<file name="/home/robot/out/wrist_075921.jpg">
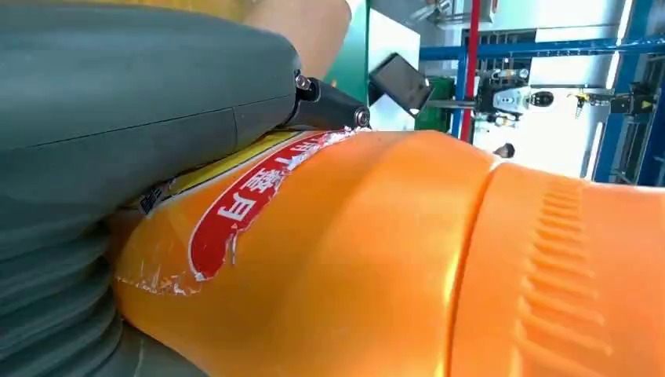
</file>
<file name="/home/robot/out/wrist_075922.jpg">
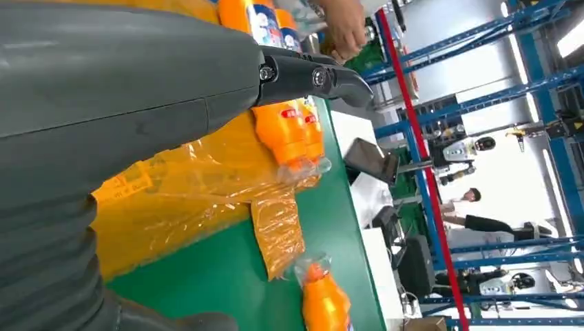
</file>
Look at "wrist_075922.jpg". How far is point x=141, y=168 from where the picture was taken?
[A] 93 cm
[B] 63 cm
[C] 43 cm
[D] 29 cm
D
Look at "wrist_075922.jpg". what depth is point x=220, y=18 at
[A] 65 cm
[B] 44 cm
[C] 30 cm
B
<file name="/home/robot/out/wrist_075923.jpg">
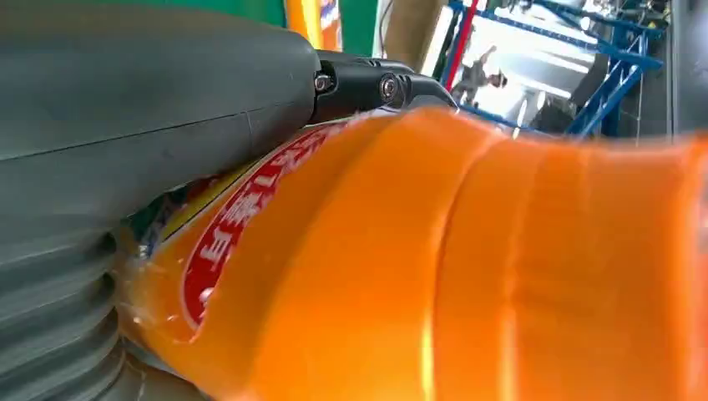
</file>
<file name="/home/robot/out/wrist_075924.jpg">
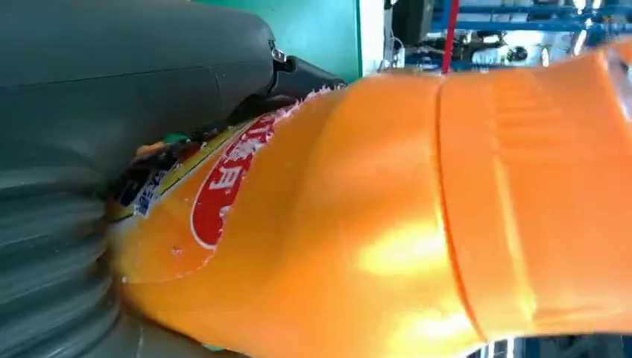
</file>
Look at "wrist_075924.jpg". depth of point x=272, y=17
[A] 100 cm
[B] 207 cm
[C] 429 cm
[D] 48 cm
D
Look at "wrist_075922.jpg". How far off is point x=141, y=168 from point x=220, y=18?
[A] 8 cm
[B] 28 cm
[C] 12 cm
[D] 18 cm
B
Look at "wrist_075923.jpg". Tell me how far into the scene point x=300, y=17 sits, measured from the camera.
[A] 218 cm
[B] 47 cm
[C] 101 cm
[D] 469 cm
B
